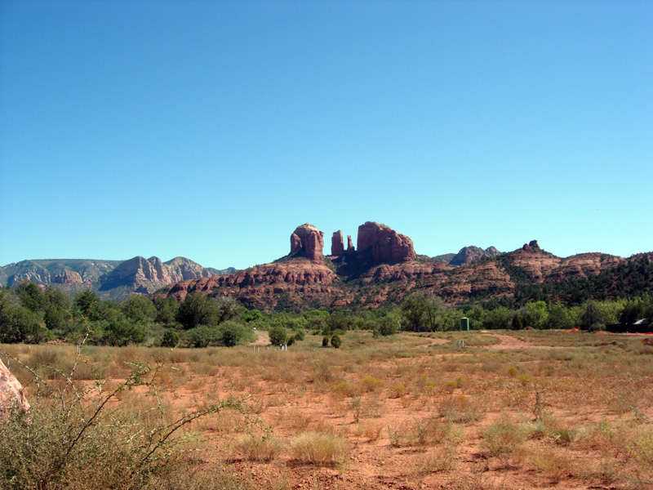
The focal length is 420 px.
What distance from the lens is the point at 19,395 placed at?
6.06m

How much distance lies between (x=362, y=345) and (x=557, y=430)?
29.7m

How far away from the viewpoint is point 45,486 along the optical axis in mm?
4066

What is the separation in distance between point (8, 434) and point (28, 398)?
123 inches

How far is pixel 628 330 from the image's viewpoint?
49.9 meters

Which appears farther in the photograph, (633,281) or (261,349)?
(633,281)

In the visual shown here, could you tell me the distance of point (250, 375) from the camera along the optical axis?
17.0 meters

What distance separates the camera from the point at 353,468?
6406mm

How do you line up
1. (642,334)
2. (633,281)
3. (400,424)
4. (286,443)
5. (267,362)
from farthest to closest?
(633,281), (642,334), (267,362), (400,424), (286,443)

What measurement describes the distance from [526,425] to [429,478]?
3.21 m

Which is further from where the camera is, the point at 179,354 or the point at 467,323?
the point at 467,323

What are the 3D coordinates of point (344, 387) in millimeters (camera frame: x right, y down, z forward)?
(548, 4451, 13141)

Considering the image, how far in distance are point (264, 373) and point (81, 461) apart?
1330cm

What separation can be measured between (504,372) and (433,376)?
3.38m

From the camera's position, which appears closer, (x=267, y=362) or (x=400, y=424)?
(x=400, y=424)

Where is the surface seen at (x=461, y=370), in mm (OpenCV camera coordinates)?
(5998, 5563, 18672)

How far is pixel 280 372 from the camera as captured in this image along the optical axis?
17125 millimetres

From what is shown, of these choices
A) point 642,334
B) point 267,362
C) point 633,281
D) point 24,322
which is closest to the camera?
point 267,362

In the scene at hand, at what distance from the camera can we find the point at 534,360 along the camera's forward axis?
23078 millimetres

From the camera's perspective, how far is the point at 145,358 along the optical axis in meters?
19.9

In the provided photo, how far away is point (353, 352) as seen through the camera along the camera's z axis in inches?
1089

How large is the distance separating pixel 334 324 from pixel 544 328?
29.7 metres

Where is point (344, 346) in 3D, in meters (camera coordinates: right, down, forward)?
(1.53, 8.47, 35.06)
